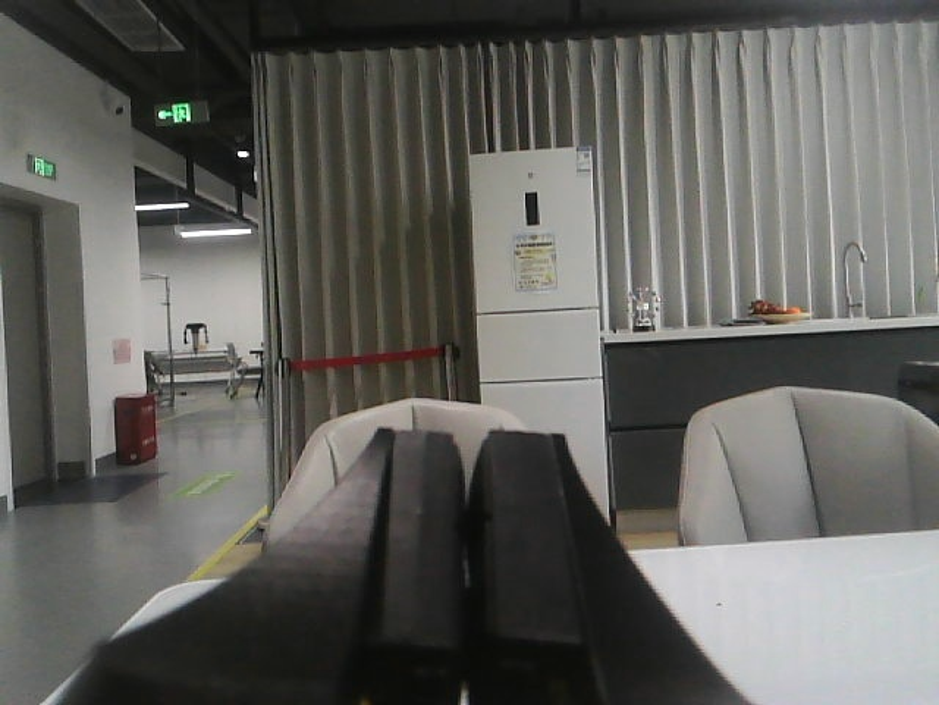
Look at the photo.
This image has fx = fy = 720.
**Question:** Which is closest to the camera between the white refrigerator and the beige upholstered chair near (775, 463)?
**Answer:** The beige upholstered chair

